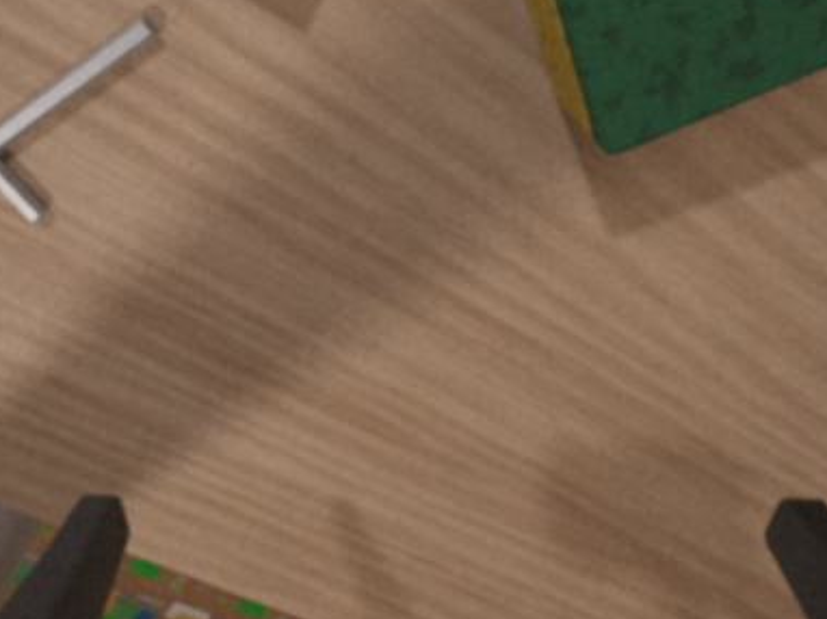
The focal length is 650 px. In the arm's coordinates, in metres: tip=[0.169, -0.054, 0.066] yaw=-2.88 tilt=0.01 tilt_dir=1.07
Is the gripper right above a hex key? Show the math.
Hex key: at (48, 104)
Where the gripper would land: (419, 263)
Error right in the image ≈ -0.089 m
Error up in the image ≈ 0.043 m
Image right, in the arm's axes = (cos(yaw), sin(yaw)) = (cos(-2.88), sin(-2.88)) = (-0.966, -0.259)
Image up, in the arm's axes = (-sin(yaw), cos(yaw)) = (0.259, -0.966)
Move = error right × image right + error up × image up = -0.089 × (-0.966, -0.259) + 0.043 × (0.259, -0.966) = (0.097, -0.018) m
Target = tip + move = (0.169, -0.054) + (0.097, -0.018) = (0.266, -0.072) m
Distance to move = √(0.097² + (-0.018)²) = 0.099 m
Lined up (within 0.02 m)? 0.099 ≥ 0.02, so no
